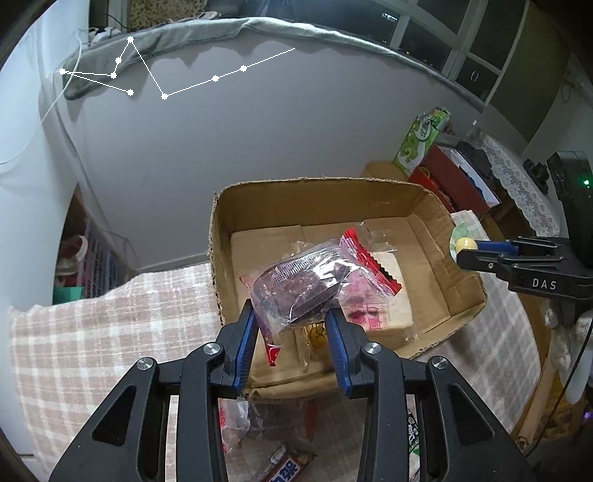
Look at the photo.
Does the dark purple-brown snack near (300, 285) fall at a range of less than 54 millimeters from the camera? No
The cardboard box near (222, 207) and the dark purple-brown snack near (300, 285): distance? Around 115 millimeters
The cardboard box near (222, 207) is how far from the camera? Around 189 millimeters
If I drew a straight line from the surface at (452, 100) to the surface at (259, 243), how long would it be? Around 966 millimeters
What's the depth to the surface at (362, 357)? Around 74 millimeters
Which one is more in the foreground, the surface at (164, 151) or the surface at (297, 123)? The surface at (164, 151)
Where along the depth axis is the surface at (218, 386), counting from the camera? Around 64 millimeters
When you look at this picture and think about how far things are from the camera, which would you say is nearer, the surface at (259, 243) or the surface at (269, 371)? The surface at (269, 371)
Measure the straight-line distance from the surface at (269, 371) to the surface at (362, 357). Around 118 millimeters
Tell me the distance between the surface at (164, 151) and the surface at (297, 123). Around 355 millimeters
